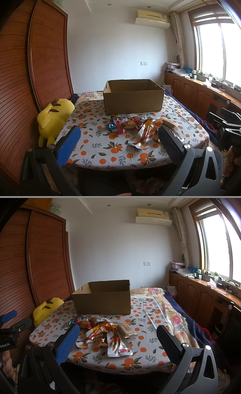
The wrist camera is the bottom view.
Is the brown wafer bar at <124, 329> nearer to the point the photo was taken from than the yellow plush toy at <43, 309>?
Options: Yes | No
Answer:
Yes
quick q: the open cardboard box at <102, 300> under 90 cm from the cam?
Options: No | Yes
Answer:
Yes
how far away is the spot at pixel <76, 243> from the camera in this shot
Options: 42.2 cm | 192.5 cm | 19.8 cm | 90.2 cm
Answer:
192.5 cm
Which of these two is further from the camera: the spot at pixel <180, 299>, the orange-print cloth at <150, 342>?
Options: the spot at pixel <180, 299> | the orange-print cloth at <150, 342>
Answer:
the spot at pixel <180, 299>
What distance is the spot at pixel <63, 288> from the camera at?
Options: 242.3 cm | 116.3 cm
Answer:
116.3 cm
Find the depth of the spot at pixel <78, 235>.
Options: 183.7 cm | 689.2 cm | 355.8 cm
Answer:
183.7 cm
